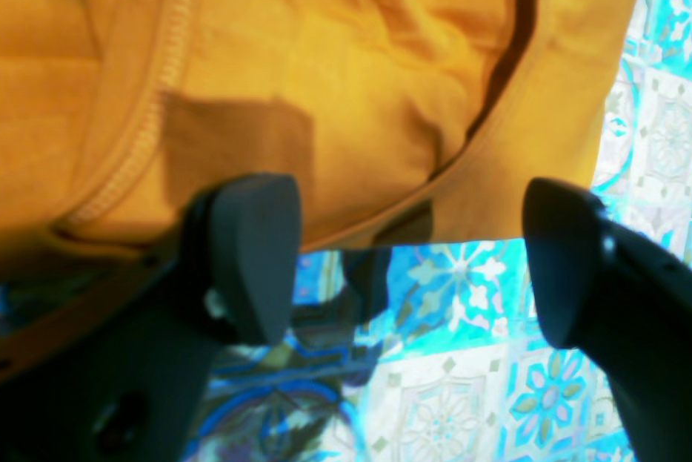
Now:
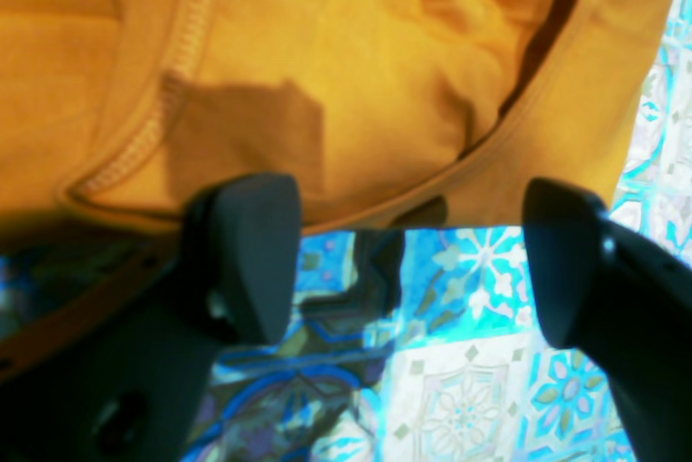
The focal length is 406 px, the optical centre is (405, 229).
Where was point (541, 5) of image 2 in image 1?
[503, 33]
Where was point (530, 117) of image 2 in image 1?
[495, 139]
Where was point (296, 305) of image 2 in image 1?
hidden
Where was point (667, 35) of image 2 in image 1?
[632, 56]
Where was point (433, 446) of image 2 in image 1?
[411, 457]
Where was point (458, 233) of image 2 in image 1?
[432, 248]
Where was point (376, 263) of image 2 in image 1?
[351, 279]
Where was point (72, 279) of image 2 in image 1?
[53, 303]
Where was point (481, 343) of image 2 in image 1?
[458, 355]
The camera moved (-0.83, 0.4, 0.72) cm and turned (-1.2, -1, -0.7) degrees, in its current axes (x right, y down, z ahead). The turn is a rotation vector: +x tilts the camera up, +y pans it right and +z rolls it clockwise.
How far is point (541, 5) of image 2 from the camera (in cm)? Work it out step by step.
In image 1: (503, 33)
Lens distortion: small
Without the rotation = (503, 33) rotated by (1.2, 1, 0.7) degrees = (514, 23)
Disparity in x = 514 − 541 = -27 px
Pixels from centre = 514 − 405 = 109 px
Depth = (focal length × move right − pixels from centre × move ahead) ÷ disparity = (406 × (-0.83) − 109 × 0.72) ÷ (-27) = (-336.98 − 78.48) ÷ (-27) = -415.46 ÷ (-27) = 15.4 cm
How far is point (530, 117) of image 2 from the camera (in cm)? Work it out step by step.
In image 1: (495, 139)
Lens distortion: small
Without the rotation = (495, 139) rotated by (1.2, 1, 0.7) degrees = (504, 131)
Disparity in x = 504 − 530 = -26 px
Pixels from centre = 504 − 405 = 99 px
Depth = (focal length × move right − pixels from centre × move ahead) ÷ disparity = (406 × (-0.83) − 99 × 0.72) ÷ (-26) = (-336.98 − 71.28) ÷ (-26) = -408.26 ÷ (-26) = 15.7 cm
